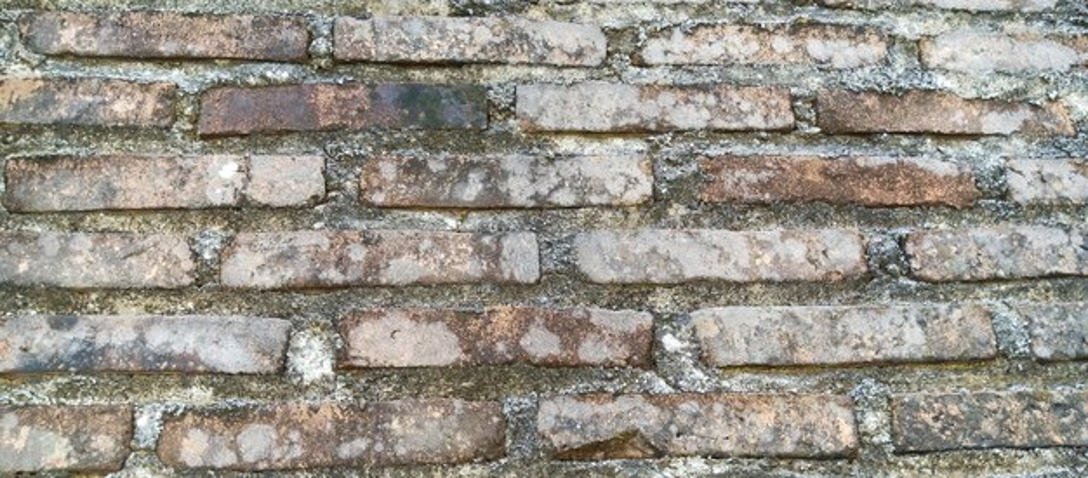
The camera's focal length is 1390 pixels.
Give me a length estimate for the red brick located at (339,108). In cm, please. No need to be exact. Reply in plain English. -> Looks like 21 centimeters.
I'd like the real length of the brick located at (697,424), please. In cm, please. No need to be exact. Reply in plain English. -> I'd say 22 centimeters.
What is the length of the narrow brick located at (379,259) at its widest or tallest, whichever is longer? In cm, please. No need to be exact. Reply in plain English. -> 22 centimeters or so.
